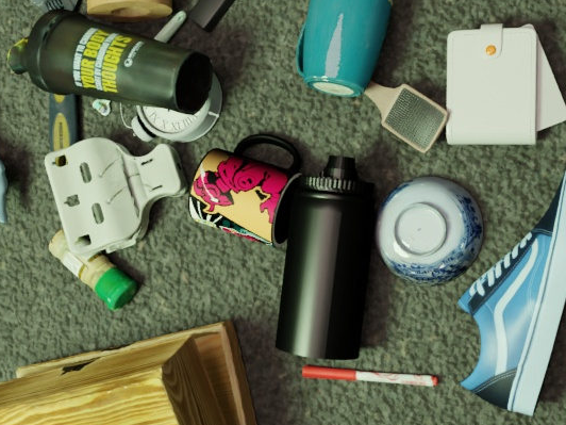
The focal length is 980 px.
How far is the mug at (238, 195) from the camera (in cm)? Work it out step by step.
Edge pixels: (264, 133), (241, 237)
Actual span across the view ≈ 11.3 cm
Span in the image = √((264 − 241)² + (237 − 133)²) = 107 px
Distance from the camera = focal length × actual span ÷ span in the image = 980 × 11.3 ÷ 107 = 103.5 cm
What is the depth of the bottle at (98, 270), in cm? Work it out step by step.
Edge pixels: (56, 232), (129, 301)
Actual span across the view ≈ 11.5 cm
Span in the image = √((129 − 56)² + (301 − 232)²) = 100 px
Distance from the camera = focal length × actual span ÷ span in the image = 980 × 11.5 ÷ 100 = 112.7 cm
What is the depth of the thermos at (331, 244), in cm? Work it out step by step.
Edge pixels: (337, 155), (318, 359)
Actual span across the view ≈ 20.8 cm
Span in the image = √((337 − 318)² + (359 − 155)²) = 205 px
Distance from the camera = focal length × actual span ÷ span in the image = 980 × 20.8 ÷ 205 = 99.4 cm
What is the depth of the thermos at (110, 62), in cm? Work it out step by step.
Edge pixels: (16, 43), (203, 103)
Actual span across the view ≈ 21.3 cm
Span in the image = √((203 − 16)² + (103 − 43)²) = 196 px
Distance from the camera = focal length × actual span ÷ span in the image = 980 × 21.3 ÷ 196 = 106.5 cm
